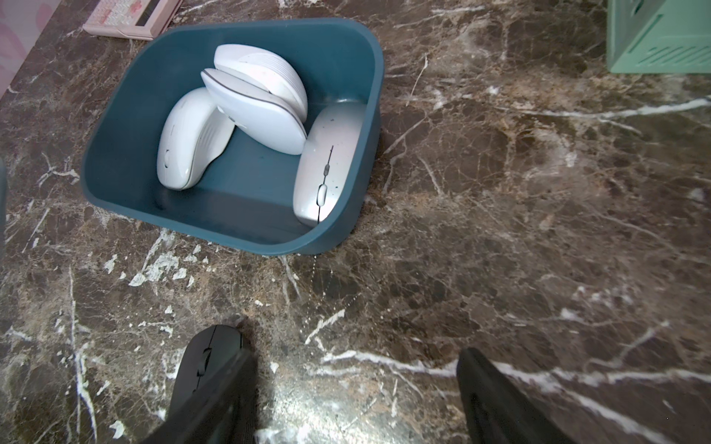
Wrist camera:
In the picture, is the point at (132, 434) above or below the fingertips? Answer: below
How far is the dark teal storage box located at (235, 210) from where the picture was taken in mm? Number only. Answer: 237
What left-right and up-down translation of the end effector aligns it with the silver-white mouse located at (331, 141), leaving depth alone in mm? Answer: 18 to the left, 54 up
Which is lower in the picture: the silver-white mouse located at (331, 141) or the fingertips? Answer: the fingertips
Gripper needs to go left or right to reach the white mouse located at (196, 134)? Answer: left
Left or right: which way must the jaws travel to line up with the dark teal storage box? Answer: left
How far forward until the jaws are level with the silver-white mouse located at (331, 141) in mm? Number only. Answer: 142
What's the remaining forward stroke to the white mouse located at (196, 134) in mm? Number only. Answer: 182
